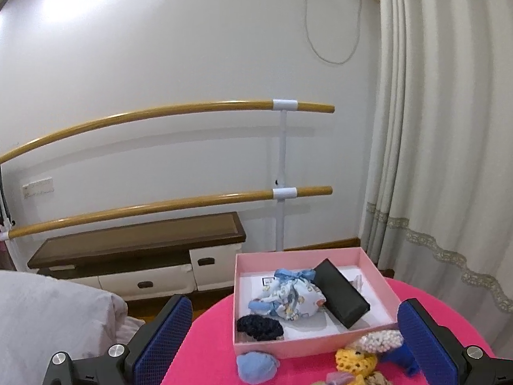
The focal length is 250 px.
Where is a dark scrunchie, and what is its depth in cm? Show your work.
Location: (260, 327)
Endpoints: (235, 321), (283, 334)
Span in the image = √((283 - 235)² + (334 - 321)²) = 50 px
Physical span ≈ 8.1 cm
Distance from the camera = focal length × physical span / span in the image = 250 × 8.1 / 50 = 40.5 cm
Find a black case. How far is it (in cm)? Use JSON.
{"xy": [341, 298], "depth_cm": 42.6}
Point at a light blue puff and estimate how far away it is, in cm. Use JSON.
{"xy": [256, 366], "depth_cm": 29.9}
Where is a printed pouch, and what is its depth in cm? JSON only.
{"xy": [293, 300], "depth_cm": 42.3}
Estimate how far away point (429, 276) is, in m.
1.302
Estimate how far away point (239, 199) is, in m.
1.243
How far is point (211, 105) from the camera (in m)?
1.030
